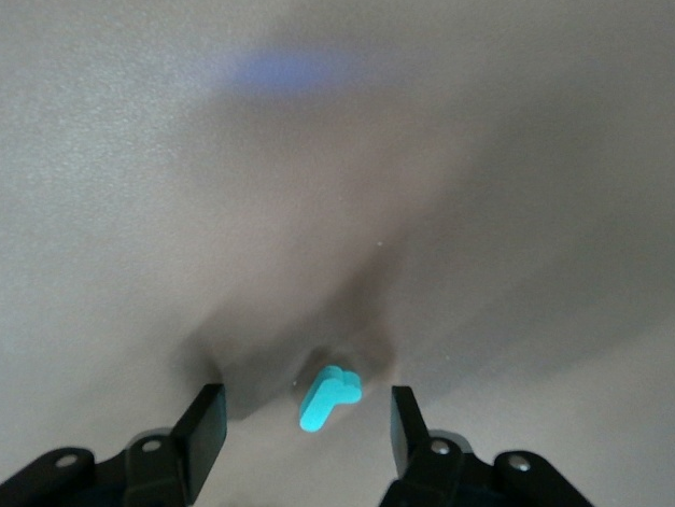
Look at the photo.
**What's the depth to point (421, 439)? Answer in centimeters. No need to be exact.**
12 cm.

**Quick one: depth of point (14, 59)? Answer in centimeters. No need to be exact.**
11 cm.

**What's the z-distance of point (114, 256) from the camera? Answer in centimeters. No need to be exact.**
13 cm.

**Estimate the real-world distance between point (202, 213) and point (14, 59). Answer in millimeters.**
64 mm.

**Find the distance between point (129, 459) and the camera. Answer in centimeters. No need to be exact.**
11 cm.

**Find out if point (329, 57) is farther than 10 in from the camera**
No.

